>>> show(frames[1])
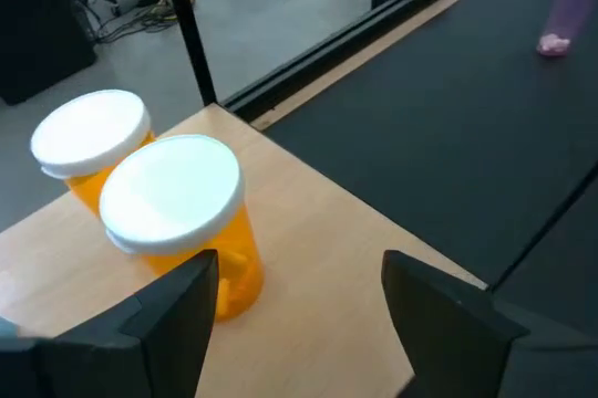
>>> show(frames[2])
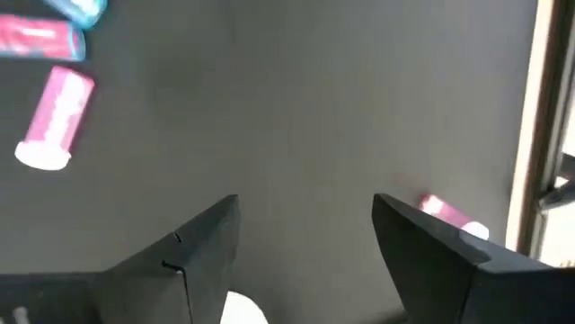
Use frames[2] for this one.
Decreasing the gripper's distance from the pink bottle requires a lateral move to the left.
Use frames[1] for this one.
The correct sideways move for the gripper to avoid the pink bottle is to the left.
